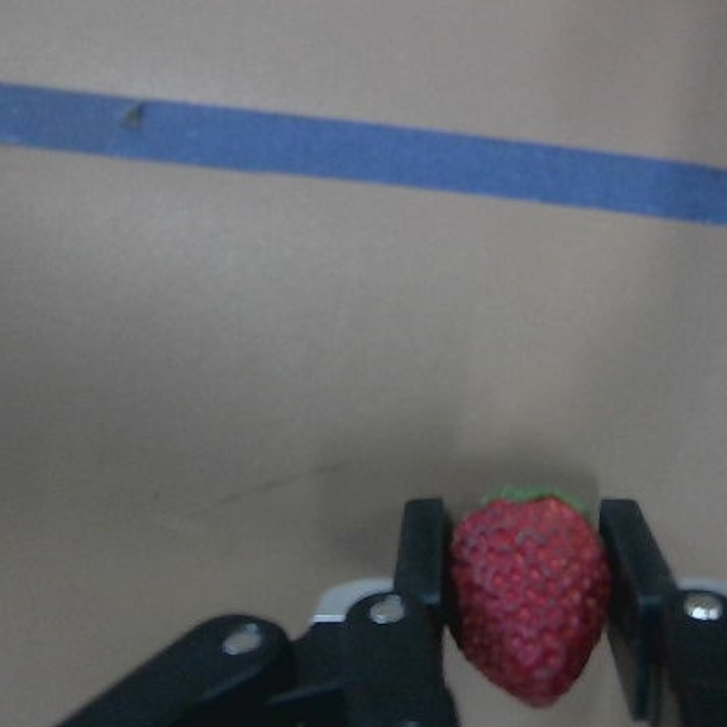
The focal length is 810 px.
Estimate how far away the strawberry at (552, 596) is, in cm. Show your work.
Actual size ~ 2.4 cm
Endpoints: (457, 596), (607, 596)
Apparent size = 607 - 457 = 150 px
Depth = focal length * actual size / apparent size = 810 * 2.4 / 150 = 13.0 cm
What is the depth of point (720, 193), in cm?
13.9
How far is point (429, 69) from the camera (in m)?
0.13
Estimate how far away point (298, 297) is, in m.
0.14
